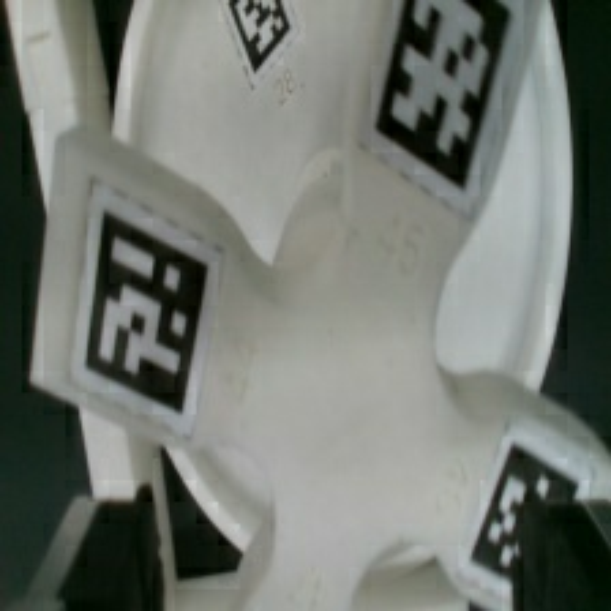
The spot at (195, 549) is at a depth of 0.239 metres.
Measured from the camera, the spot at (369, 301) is 0.087 metres away.
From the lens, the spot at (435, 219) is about 0.084 metres away.
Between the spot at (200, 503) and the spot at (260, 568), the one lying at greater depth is the spot at (200, 503).
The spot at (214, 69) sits 0.197 metres from the camera.
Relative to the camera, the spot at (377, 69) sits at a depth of 0.078 metres.
